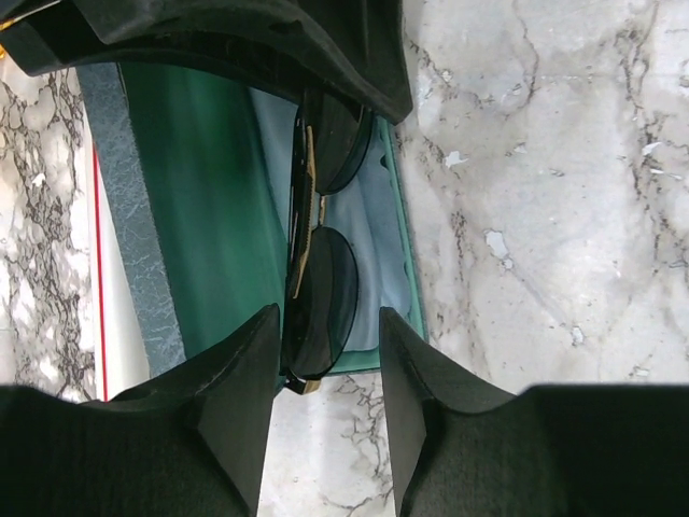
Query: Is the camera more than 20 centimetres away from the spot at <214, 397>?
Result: no
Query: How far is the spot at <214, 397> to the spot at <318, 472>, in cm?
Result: 16.9 centimetres
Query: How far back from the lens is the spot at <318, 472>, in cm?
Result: 22.3 centimetres
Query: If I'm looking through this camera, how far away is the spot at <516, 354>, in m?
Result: 0.192 metres
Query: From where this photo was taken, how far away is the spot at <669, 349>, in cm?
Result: 17.8 centimetres
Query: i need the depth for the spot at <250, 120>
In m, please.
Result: 0.185 metres
